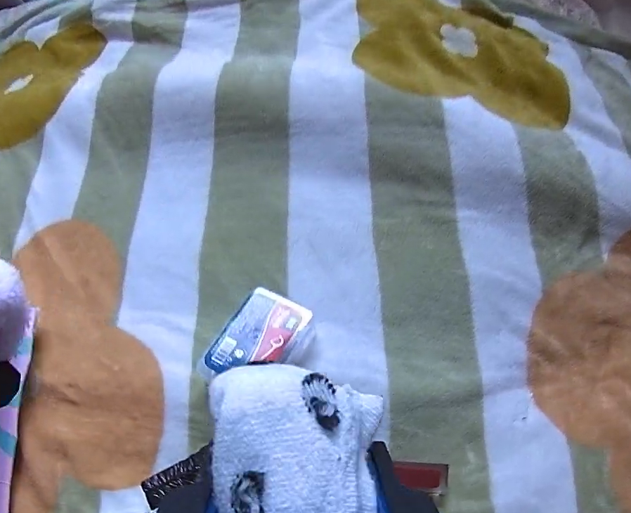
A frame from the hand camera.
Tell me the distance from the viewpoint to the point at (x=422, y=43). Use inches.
17.2 in
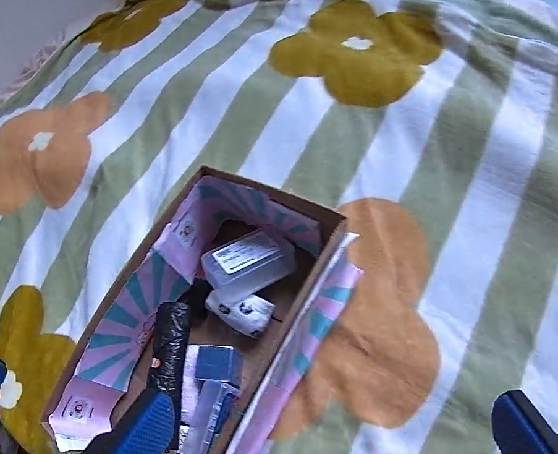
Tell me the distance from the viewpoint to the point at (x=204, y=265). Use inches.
15.2 in
